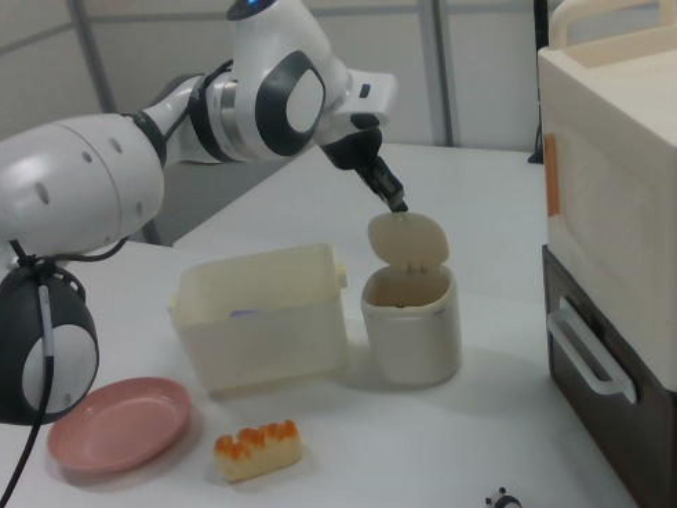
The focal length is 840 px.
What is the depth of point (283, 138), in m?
0.879
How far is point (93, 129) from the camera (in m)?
0.689
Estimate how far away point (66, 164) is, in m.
0.656
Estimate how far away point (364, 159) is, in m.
1.035
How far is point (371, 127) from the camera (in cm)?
102.5
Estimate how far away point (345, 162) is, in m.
1.034
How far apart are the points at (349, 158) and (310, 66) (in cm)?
15.1
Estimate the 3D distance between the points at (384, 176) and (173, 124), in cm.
27.0
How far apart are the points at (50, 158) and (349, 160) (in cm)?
43.7
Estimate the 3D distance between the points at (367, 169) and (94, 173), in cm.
43.0
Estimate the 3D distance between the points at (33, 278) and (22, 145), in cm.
11.2
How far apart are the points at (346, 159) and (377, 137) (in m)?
0.047
